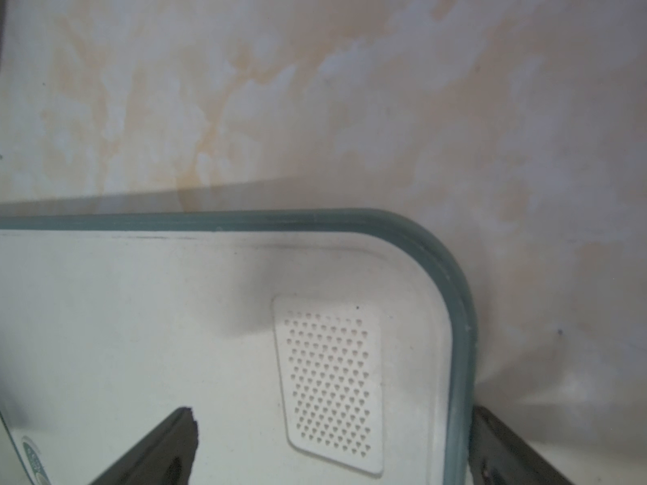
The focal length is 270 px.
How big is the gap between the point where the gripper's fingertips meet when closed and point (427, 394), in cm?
3.4

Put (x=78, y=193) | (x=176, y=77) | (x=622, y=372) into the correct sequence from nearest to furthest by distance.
(x=622, y=372) < (x=176, y=77) < (x=78, y=193)

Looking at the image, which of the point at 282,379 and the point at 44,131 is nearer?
the point at 282,379

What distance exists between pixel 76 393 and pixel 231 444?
0.147 m

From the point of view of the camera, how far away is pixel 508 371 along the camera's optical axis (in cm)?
8.5

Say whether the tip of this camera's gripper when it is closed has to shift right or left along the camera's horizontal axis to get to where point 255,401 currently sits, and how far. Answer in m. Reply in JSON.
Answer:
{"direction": "left", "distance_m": 0.038}

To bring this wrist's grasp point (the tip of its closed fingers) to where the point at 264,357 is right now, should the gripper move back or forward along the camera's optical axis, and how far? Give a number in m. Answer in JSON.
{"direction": "forward", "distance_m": 0.031}

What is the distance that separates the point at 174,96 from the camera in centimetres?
11.3

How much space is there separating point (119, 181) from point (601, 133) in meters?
0.183

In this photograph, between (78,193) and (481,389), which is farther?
(78,193)

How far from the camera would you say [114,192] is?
0.142 m

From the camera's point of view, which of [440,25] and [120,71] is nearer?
[440,25]

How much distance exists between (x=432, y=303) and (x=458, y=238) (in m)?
0.022

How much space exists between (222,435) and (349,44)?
0.602ft

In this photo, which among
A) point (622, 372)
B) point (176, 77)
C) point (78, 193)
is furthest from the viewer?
point (78, 193)

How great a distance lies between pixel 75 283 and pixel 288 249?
15.0 cm

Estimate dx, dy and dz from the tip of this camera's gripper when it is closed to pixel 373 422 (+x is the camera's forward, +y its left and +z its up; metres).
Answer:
(0.016, -0.016, -0.016)

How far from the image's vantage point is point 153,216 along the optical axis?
0.132 metres

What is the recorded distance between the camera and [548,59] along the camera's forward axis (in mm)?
65

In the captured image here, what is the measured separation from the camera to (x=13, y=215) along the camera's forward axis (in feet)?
0.623

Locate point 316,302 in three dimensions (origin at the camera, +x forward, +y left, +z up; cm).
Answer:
(10.7, 0.2, -2.2)

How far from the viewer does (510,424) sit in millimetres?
89

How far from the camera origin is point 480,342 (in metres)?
0.087

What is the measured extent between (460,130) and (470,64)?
0.59 inches

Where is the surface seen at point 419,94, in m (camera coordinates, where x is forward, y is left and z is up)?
(0.077, -0.028, 0.039)

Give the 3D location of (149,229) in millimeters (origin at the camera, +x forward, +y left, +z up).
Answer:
(133, 82, 5)

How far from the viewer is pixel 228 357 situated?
133 millimetres
